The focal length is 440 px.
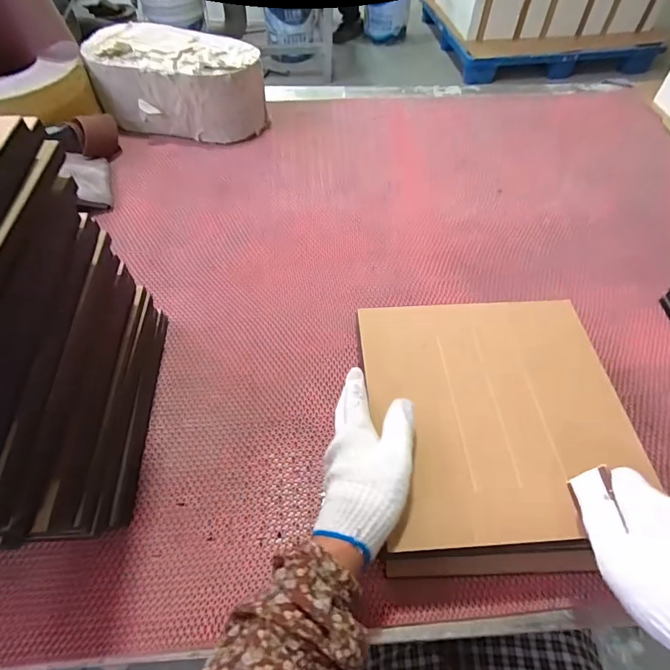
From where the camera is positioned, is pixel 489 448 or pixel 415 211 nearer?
pixel 489 448

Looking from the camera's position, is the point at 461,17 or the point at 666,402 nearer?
the point at 666,402

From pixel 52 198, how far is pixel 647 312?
2.191ft

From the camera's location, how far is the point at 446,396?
0.427 metres

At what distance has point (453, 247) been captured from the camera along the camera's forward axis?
64.2cm

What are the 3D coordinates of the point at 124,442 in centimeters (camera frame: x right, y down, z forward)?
(-20.3, 10.4, 42.3)

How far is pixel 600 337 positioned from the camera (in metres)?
0.564

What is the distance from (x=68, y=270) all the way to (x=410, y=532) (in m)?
0.329

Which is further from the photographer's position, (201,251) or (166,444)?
(201,251)

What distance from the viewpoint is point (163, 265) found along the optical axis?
22.43 inches

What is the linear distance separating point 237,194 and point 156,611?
0.552 m

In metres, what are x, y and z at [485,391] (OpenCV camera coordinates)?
(0.149, 0.056, 0.431)

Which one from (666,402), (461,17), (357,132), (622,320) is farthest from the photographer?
(461,17)

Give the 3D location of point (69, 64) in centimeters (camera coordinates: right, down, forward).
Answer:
(-42.0, -42.8, 69.2)

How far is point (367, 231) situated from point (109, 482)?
1.526 feet

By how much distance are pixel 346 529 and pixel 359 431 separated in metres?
0.084

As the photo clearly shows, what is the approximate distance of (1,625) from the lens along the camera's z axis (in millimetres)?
383

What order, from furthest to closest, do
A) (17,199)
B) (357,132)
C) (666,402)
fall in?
(357,132), (666,402), (17,199)

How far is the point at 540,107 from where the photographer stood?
2.680ft

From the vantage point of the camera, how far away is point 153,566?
399 millimetres

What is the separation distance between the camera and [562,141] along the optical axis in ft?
2.504

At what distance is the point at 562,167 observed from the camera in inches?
28.99

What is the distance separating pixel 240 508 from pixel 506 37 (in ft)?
8.162
